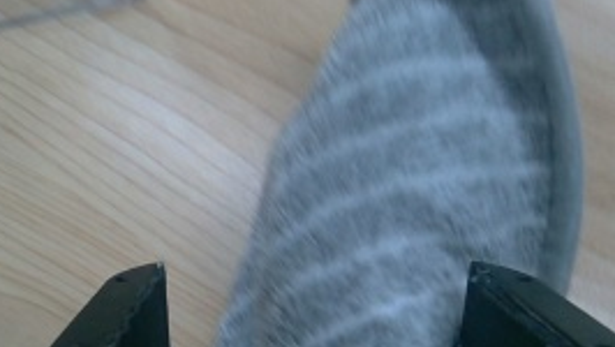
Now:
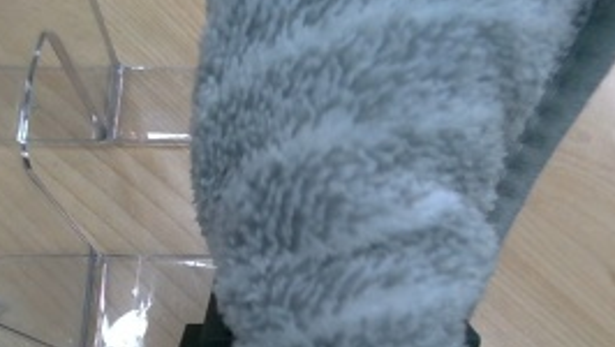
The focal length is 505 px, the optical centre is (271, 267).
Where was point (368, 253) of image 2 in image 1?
moved
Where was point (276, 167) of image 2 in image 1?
moved
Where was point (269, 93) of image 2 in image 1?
moved
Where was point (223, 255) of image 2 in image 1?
moved
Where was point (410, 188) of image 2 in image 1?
moved
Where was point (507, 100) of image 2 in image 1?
moved
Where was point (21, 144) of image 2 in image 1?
out of view
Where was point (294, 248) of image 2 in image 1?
moved
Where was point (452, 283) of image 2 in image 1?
moved
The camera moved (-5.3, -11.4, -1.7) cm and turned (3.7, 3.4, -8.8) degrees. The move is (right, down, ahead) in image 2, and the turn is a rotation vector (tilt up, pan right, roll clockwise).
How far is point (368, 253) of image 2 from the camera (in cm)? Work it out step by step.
Same point in image 1: it moved, so can't triangulate
Depth by eye ≈ 6.3 cm
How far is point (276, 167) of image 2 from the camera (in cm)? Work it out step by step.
Same point in image 1: it moved, so can't triangulate
Depth by eye ≈ 6.5 cm
